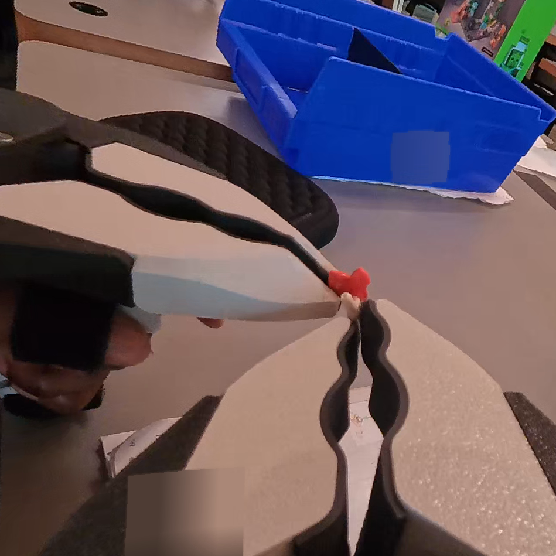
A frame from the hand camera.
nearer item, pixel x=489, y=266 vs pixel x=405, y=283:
pixel x=405, y=283
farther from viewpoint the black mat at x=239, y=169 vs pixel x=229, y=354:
the black mat at x=239, y=169
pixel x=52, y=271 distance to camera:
124mm
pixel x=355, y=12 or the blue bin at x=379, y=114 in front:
the blue bin at x=379, y=114
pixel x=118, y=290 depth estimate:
128mm
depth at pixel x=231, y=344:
268mm
